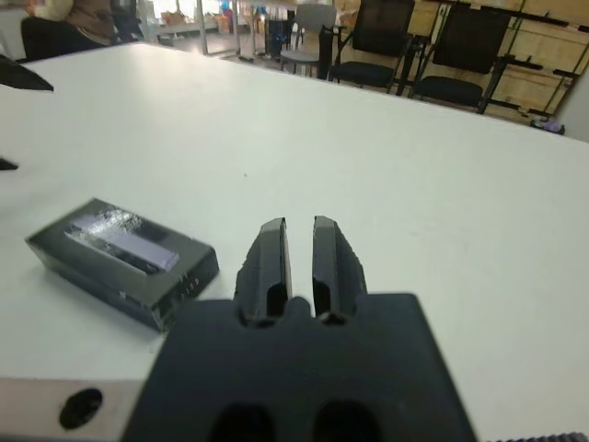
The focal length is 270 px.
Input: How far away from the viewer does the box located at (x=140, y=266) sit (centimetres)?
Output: 17.2 centimetres
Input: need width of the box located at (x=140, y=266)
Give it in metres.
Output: 0.062 metres
